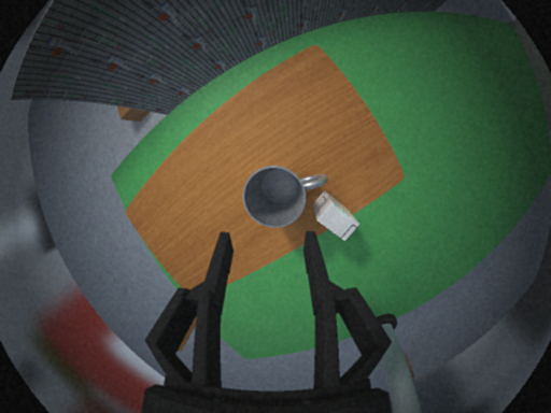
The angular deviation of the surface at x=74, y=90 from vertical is 0°.
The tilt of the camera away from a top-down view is 17°.
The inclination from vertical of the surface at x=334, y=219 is 90°.
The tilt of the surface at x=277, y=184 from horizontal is 0°.
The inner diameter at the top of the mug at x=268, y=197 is 7.5 centimetres.
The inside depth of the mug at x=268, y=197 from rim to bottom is 8.7 centimetres.
